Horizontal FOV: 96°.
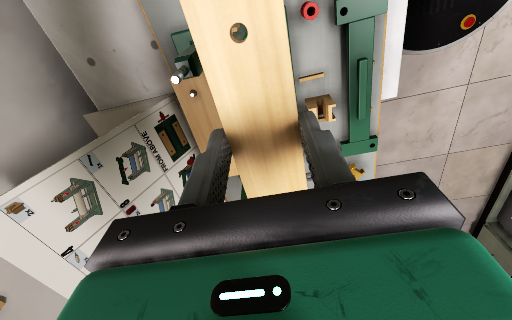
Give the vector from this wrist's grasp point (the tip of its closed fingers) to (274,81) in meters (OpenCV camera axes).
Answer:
(0.006, -0.027, -0.027)

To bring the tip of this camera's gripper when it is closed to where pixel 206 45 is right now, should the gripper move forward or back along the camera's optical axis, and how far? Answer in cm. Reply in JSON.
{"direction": "back", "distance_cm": 3.8}

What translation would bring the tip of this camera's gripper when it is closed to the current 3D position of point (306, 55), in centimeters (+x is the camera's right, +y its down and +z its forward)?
(7.4, -14.4, 19.9)

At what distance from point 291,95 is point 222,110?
0.044m

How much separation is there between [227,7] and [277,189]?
12.7 cm

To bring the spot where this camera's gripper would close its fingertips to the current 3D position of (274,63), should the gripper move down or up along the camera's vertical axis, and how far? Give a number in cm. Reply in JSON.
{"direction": "up", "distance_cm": 3.5}

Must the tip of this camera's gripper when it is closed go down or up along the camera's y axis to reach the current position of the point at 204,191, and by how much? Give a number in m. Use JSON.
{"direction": "down", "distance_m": 0.034}

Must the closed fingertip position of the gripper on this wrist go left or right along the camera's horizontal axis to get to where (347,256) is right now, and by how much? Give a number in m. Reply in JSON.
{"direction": "right", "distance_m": 0.017}

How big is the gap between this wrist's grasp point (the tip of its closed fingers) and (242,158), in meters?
0.024

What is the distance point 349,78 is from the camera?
364 mm

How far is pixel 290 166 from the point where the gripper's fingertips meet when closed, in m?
0.033

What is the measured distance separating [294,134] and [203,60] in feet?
0.238

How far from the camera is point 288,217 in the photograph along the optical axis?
7.1 cm

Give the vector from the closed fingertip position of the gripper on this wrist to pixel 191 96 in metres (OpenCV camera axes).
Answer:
(-0.092, -0.066, 0.150)

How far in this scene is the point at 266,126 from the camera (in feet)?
0.505

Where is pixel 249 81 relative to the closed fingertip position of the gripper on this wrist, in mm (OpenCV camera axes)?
(-9, -27, -27)

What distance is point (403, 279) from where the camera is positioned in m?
0.050

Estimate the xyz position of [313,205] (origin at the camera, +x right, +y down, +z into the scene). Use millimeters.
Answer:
(18, 14, 72)

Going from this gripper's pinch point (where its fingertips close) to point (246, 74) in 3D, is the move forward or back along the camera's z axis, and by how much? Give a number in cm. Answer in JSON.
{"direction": "back", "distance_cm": 2.9}

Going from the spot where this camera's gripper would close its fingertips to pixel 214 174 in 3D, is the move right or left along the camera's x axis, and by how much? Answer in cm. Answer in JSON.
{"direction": "left", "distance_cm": 2.7}
